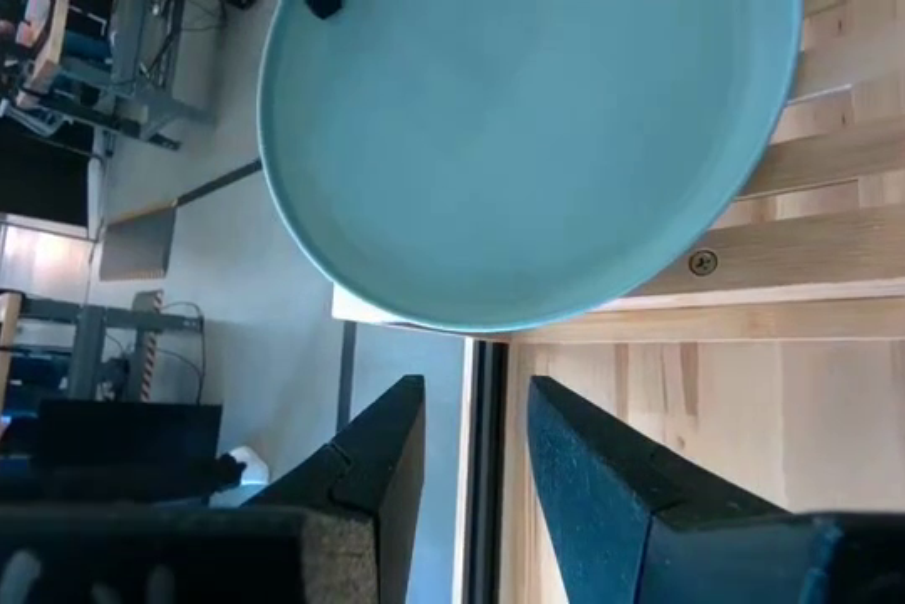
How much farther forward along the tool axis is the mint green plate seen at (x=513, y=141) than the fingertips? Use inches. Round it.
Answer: approx. 5 inches
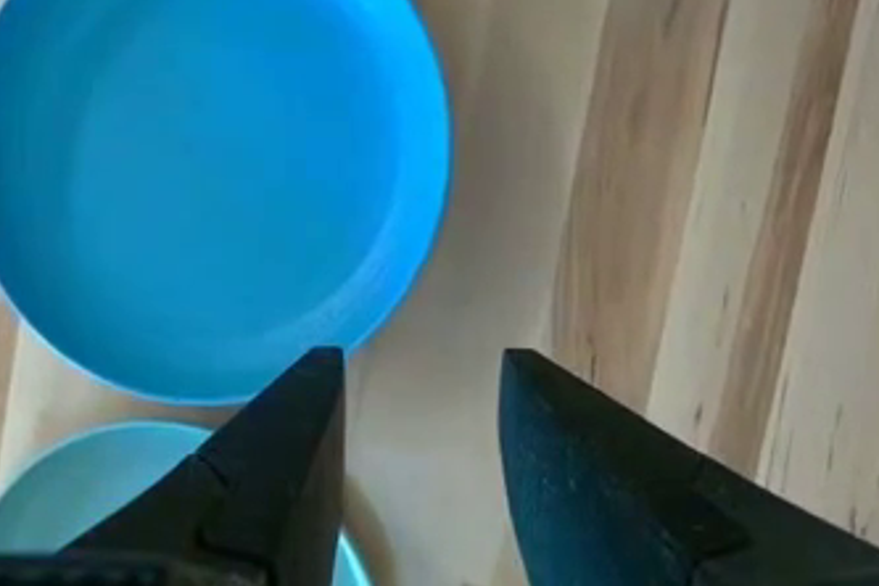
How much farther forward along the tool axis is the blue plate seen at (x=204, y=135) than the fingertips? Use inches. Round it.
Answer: approx. 10 inches
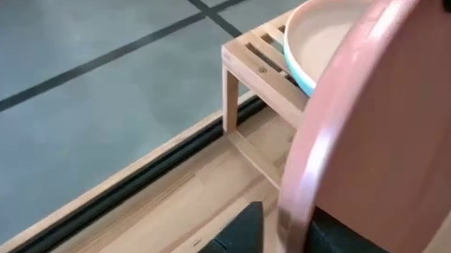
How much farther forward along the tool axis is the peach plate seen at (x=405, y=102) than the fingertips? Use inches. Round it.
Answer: approx. 2 inches
